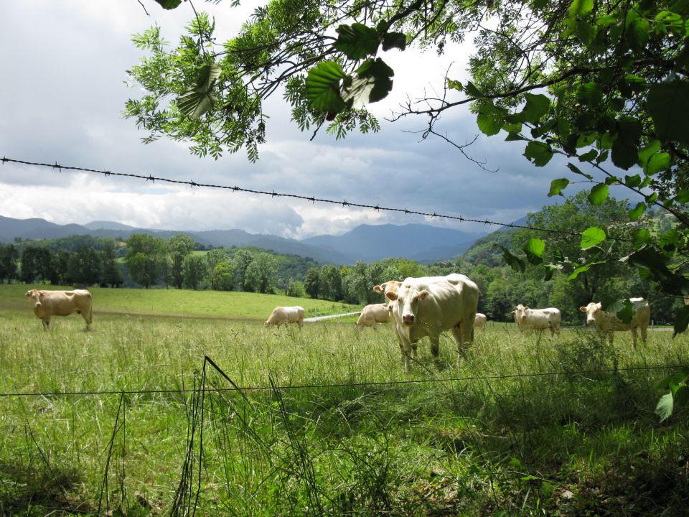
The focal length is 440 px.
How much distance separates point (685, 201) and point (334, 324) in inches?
652

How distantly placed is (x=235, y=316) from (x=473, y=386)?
1088 inches

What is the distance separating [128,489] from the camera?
2979 millimetres

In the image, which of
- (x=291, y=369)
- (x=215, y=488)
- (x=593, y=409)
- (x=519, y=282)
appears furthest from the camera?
(x=519, y=282)

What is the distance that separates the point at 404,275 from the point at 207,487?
44897mm

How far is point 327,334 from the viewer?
11.4 m

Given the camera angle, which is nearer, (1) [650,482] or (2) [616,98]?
(2) [616,98]

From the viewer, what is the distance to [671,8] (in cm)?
146

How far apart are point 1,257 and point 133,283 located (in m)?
14.4

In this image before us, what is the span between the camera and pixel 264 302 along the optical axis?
3741 cm

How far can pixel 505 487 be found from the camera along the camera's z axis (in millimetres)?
2678

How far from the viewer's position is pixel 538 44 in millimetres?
4926

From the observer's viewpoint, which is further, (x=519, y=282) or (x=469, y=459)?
(x=519, y=282)

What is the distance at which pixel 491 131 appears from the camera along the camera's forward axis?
1619 mm

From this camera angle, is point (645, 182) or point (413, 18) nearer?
point (645, 182)

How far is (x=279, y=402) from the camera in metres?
3.85

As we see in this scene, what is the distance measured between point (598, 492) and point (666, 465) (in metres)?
0.56

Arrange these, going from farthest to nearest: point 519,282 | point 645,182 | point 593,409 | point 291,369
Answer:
point 519,282, point 291,369, point 593,409, point 645,182

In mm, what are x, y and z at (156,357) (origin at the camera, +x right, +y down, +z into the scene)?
(-2715, 1433, 6379)

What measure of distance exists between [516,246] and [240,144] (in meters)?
35.9

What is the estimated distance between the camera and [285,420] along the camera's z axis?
2.91 metres

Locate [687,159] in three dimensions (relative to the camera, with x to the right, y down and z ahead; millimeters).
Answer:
(1642, -473, 2121)

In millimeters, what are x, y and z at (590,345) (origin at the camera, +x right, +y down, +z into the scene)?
(3410, 1200, 6141)
